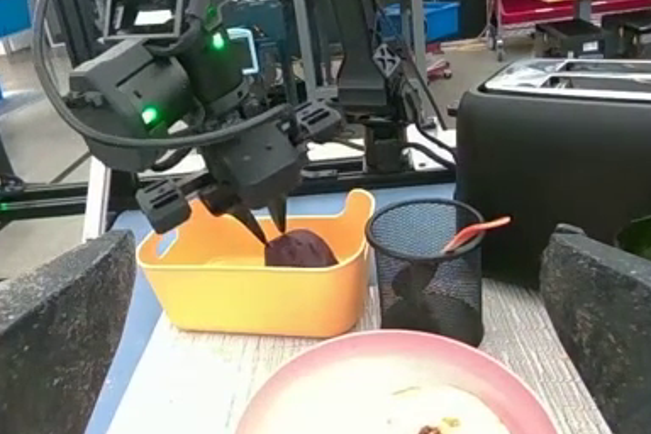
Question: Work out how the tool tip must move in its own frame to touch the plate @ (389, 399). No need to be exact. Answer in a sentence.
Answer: Go 2 inches right, 9 inches down and 8 inches forward.

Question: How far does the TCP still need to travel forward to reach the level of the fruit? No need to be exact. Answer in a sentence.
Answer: It's 13 inches.

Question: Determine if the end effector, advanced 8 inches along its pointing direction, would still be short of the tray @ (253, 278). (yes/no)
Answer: Yes

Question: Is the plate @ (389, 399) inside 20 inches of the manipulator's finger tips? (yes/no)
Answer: Yes

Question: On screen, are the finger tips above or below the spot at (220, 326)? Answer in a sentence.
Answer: The finger tips appear above the spot at (220, 326) in the picture.

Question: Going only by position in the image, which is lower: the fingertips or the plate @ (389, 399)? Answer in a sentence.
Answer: In the image, the plate @ (389, 399) appears lower than the fingertips.

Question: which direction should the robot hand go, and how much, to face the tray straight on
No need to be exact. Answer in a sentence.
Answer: Jog 1 inch left and 7 inches down.

